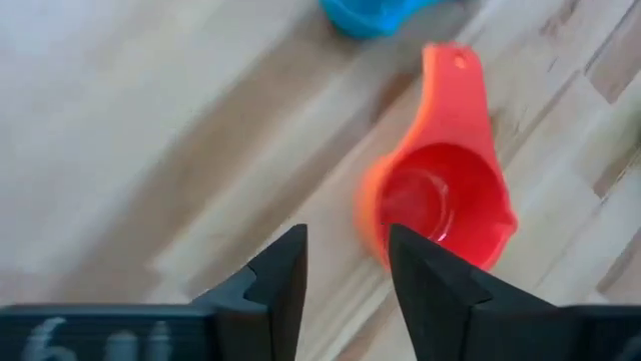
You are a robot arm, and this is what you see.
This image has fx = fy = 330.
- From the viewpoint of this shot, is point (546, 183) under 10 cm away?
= nope
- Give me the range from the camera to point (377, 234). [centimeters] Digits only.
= 17.4
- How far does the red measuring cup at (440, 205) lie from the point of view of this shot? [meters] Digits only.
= 0.217
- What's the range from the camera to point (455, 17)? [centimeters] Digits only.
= 24.1
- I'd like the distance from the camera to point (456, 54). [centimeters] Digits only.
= 19.5
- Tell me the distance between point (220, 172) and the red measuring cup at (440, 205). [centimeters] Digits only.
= 14.6
